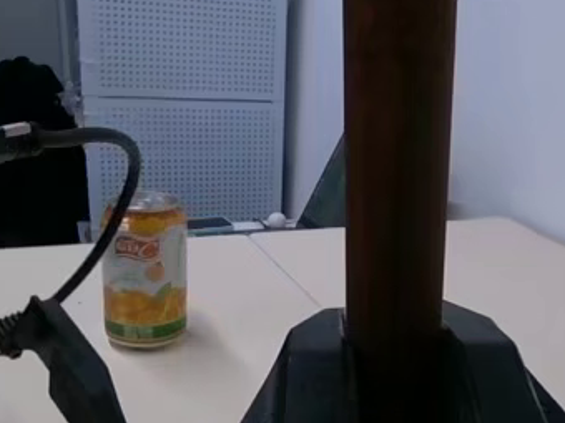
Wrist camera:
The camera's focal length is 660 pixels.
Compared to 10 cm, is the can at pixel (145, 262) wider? No
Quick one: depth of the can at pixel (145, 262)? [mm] Approximately 468 mm.
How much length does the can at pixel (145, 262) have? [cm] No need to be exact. I'd say 11 cm.
